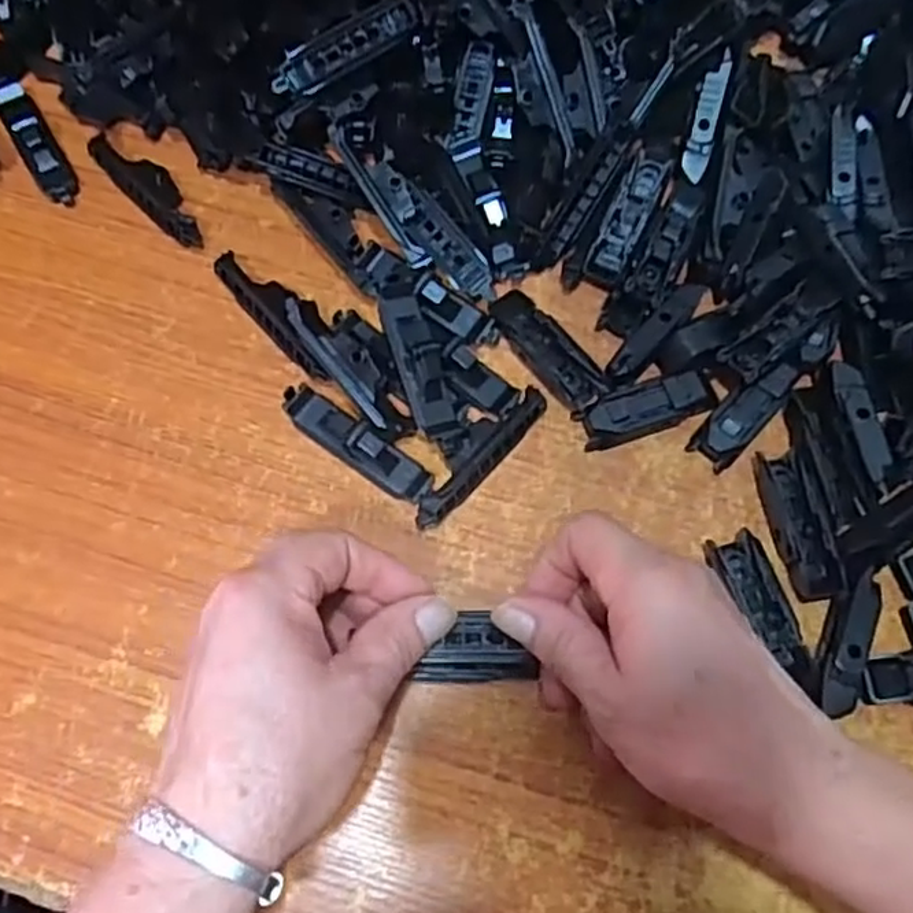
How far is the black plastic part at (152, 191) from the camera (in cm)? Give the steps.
Opposite edges: (91, 138), (203, 245)
True size ≈ 7.9 cm
Size in the image = sqrt((203 - 91)^2 + (245 - 138)^2) = 155 px
Focal length ≈ 830 px
Distance from the camera = focal length * true size / size in the image = 830 * 7.9 / 155 = 42.3 cm
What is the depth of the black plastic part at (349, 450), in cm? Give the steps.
Opposite edges: (284, 393), (426, 492)
True size ≈ 7.8 cm
Size in the image = sqrt((426 - 284)^2 + (492 - 393)^2) = 173 px
Distance from the camera = focal length * true size / size in the image = 830 * 7.8 / 173 = 37.4 cm
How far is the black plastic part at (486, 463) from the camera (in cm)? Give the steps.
Opposite edges: (542, 394), (416, 520)
True size ≈ 7.9 cm
Size in the image = sqrt((542 - 416)^2 + (520 - 394)^2) = 178 px
Distance from the camera = focal length * true size / size in the image = 830 * 7.9 / 178 = 36.8 cm
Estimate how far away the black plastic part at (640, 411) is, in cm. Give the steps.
Opposite edges: (583, 429), (711, 386)
True size ≈ 6.2 cm
Size in the image = sqrt((711 - 583)^2 + (429 - 386)^2) = 135 px
Distance from the camera = focal length * true size / size in the image = 830 * 6.2 / 135 = 38.1 cm
